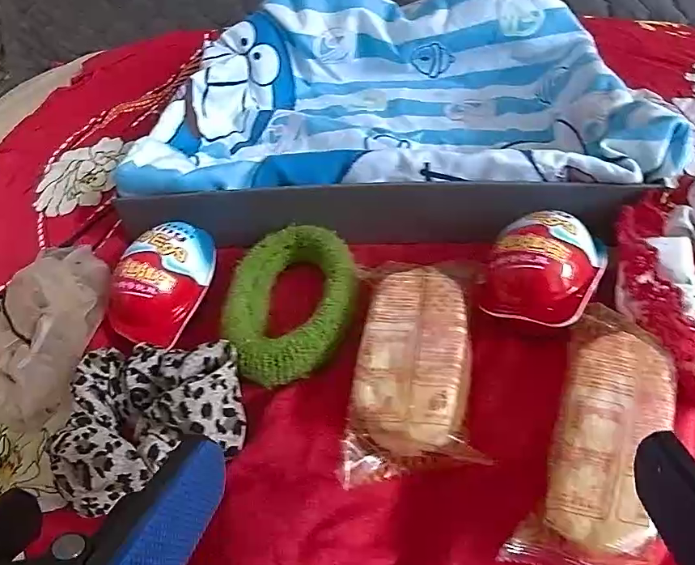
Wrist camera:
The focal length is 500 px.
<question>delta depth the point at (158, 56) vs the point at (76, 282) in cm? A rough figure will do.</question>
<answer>approx. 27 cm</answer>
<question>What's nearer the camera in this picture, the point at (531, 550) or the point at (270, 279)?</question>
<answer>the point at (531, 550)</answer>
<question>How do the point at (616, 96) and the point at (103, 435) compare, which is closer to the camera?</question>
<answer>the point at (103, 435)</answer>
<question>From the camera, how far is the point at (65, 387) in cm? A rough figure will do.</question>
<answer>approx. 20 cm</answer>
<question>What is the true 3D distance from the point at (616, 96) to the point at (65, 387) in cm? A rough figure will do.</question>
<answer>approx. 33 cm</answer>
